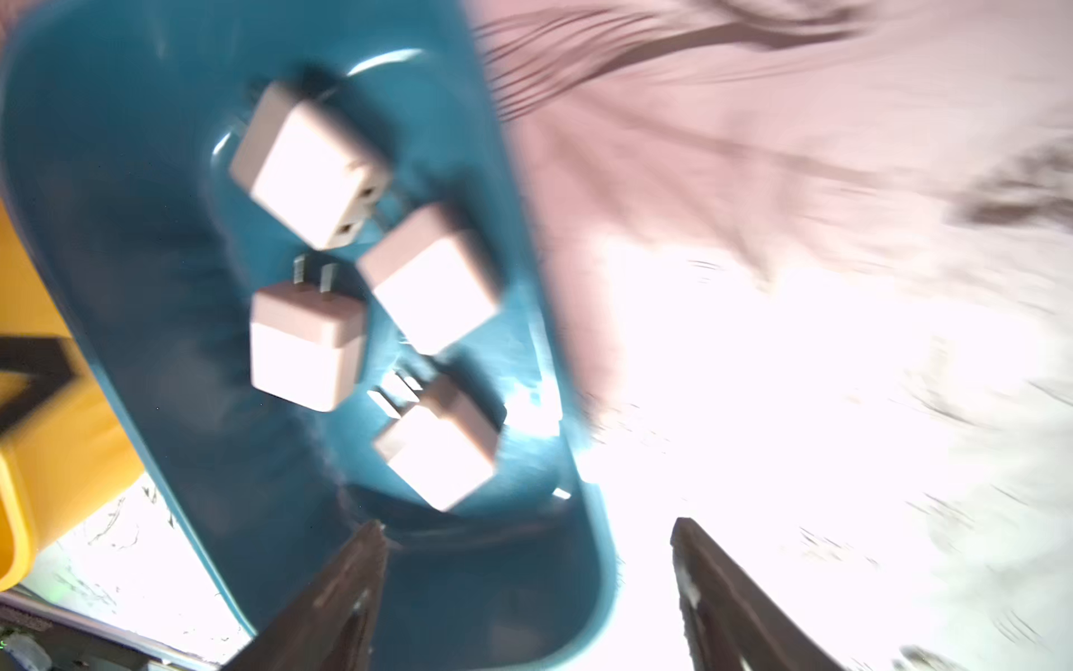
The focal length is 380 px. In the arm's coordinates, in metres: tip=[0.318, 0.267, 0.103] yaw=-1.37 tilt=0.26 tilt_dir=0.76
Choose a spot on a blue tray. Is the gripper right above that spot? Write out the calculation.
Blue tray: pixel (132, 80)
Where the gripper would land: (557, 392)
Error right in the image: about -0.161 m
Error up in the image: about 0.123 m
Image right, in the arm's axes = (cos(yaw), sin(yaw)) = (cos(-1.37), sin(-1.37)) = (0.199, -0.980)
Image up, in the arm's axes = (-sin(yaw), cos(yaw)) = (0.980, 0.199)
Move = error right * image right + error up * image up = -0.161 * (0.199, -0.980) + 0.123 * (0.980, 0.199) = (0.089, 0.182) m
Goal = tip + move = (0.318, 0.267) + (0.089, 0.182) = (0.407, 0.449) m
Length of the move = sqrt(0.089^2 + 0.182^2) = 0.203 m
Lined up (within 0.02 m)? 0.203 >= 0.02, so no
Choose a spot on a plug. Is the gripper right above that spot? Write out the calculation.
Plug: pixel (307, 169)
Where the gripper would land: (557, 392)
Error right in the image: about -0.096 m
Error up in the image: about 0.093 m
Image right, in the arm's axes = (cos(yaw), sin(yaw)) = (cos(-1.37), sin(-1.37)) = (0.199, -0.980)
Image up, in the arm's axes = (-sin(yaw), cos(yaw)) = (0.980, 0.199)
Move = error right * image right + error up * image up = -0.096 * (0.199, -0.980) + 0.093 * (0.980, 0.199) = (0.072, 0.113) m
Goal = tip + move = (0.318, 0.267) + (0.072, 0.113) = (0.390, 0.380) m
Length of the move = sqrt(0.072^2 + 0.113^2) = 0.134 m
Lined up (within 0.02 m)? 0.134 >= 0.02, so no
